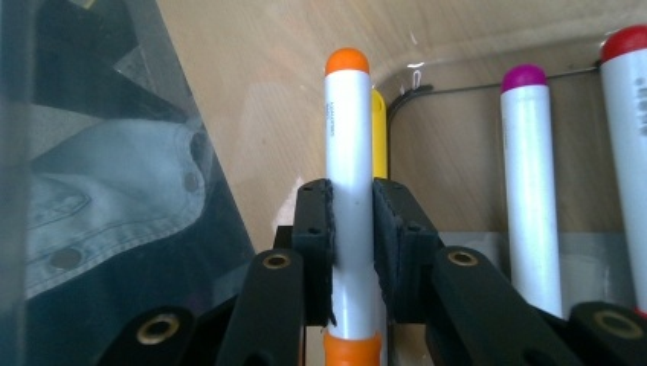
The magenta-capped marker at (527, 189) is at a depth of eleven centimetres.
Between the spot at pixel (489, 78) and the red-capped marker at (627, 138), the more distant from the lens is the spot at pixel (489, 78).
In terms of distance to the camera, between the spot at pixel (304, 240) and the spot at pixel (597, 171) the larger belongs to the spot at pixel (597, 171).
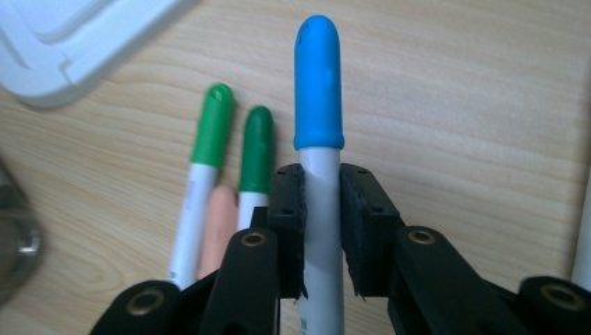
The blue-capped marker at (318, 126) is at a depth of ten centimetres.
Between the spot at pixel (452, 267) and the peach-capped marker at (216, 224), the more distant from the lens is the peach-capped marker at (216, 224).
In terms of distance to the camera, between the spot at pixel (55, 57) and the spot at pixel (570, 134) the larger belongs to the spot at pixel (55, 57).
